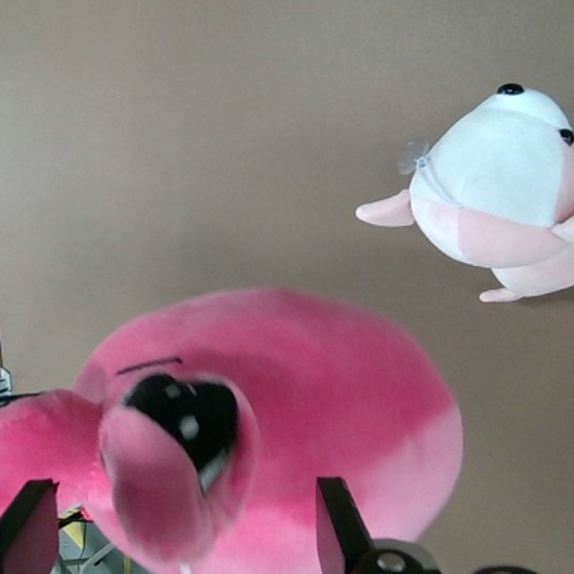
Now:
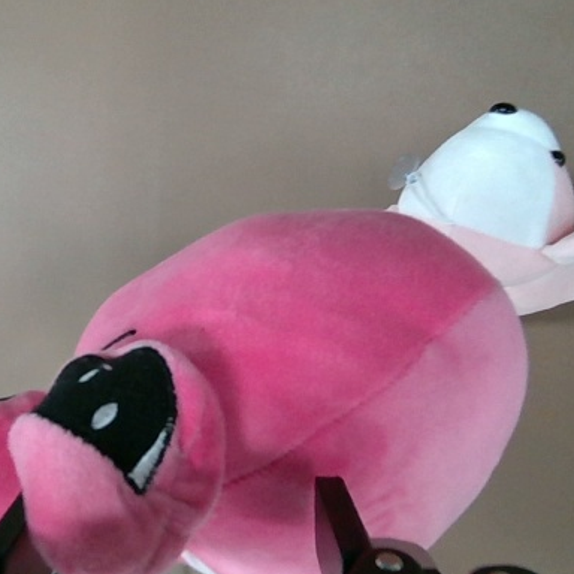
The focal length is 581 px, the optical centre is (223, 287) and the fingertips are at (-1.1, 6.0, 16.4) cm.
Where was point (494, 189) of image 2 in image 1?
[501, 170]
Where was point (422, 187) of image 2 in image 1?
[431, 171]
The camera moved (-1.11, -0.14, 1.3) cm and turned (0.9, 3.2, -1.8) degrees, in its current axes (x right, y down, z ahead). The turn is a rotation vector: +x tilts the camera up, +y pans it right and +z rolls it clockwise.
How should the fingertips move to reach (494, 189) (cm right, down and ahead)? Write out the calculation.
In image 1: (501, 170)
Lens distortion: small
With the camera's turn undone = (501, 170) rotated by (-0.9, -3.2, 1.8) degrees = (465, 190)
Parallax in x = 465 - 494 = -29 px
Pixels from centre = 465 - 223 = 242 px
Depth = (focal length * move right - pixels from centre * move ahead) / parallax = (581 * (-1.11) - 242 * 1.3) / (-29) = (-644.91 - 314.6) / (-29) = -959.51 / (-29) = 33.1 cm
Right of the camera ~ 15.6 cm
Down from the camera ~ -5.7 cm
Offset = (right, down, depth) - fingertips = (15.6, -5.7, 33.1) - (-1.1, 6.0, 16.4) = (16.7, -11.7, 16.7) cm
If I closed now, would that point be between the fingertips? no
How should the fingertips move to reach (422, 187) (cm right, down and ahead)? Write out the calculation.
In image 1: (431, 171)
Lens distortion: small
With the camera's turn undone = (431, 171) rotated by (-0.9, -3.2, 1.8) degrees = (398, 188)
Parallax in x = 398 - 422 = -24 px
Pixels from centre = 398 - 223 = 175 px
Depth = (focal length * move right - pixels from centre * move ahead) / parallax = (581 * (-1.11) - 175 * 1.3) / (-24) = (-644.91 - 227.5) / (-24) = -872.41 / (-24) = 36.4 cm
Right of the camera = (x - centre x) * depth / focal length = (422 - 223) * 36.4 / 581 = 12.5 cm
Down from the camera = (y - centre y) * depth / focal length = (187 - 287) * 36.4 / 581 = -6.3 cm
Offset = (right, down, depth) - fingertips = (12.5, -6.3, 36.4) - (-1.1, 6.0, 16.4) = (13.6, -12.3, 20.0) cm
If I closed now, would that point be between the fingertips? no
